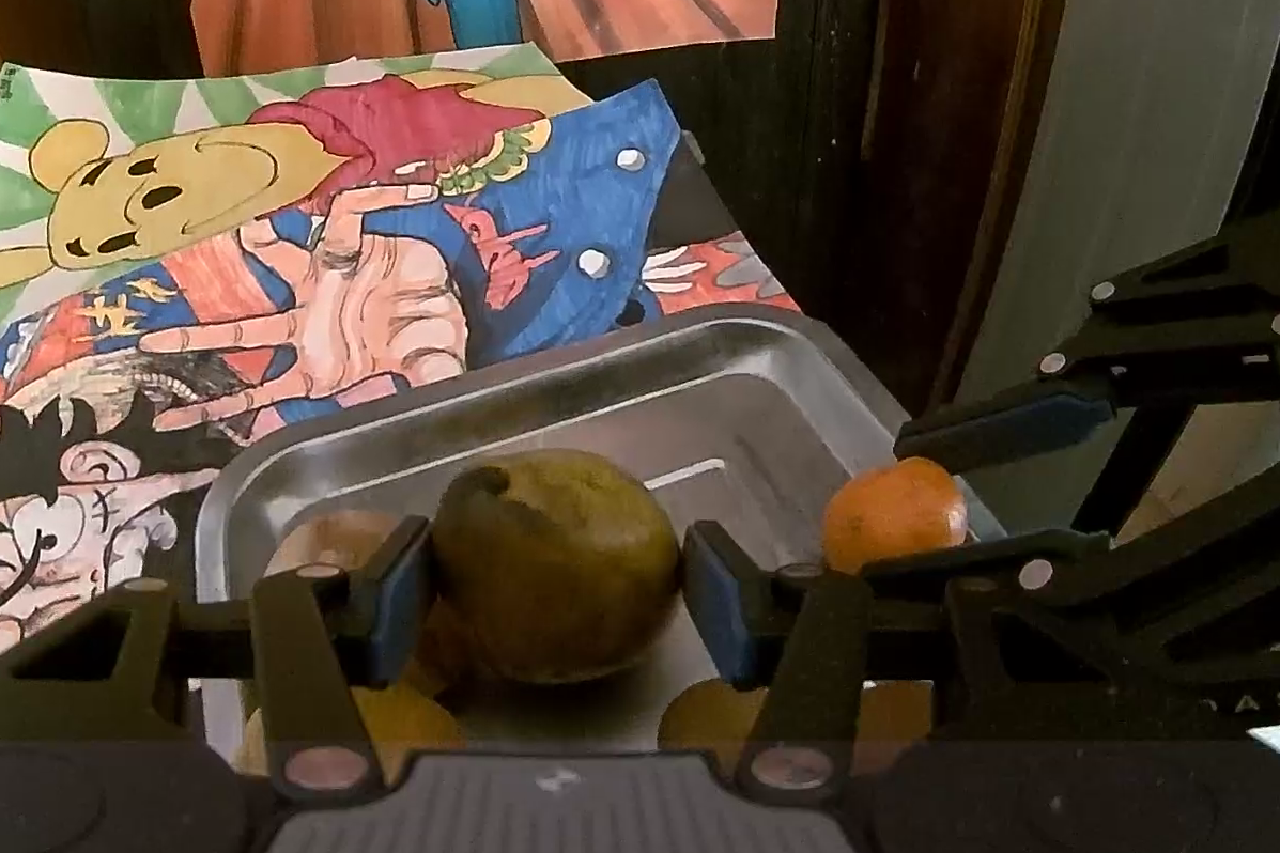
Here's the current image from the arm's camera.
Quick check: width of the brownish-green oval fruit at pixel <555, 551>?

approx. 4.4 cm

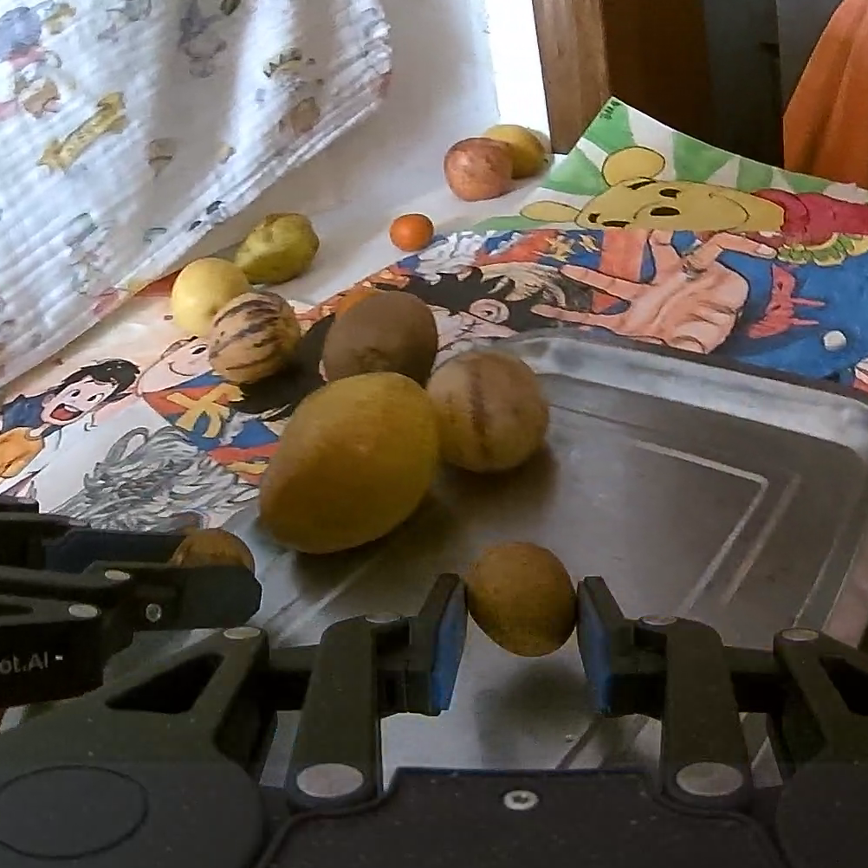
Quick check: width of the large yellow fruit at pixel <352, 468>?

approx. 5.3 cm

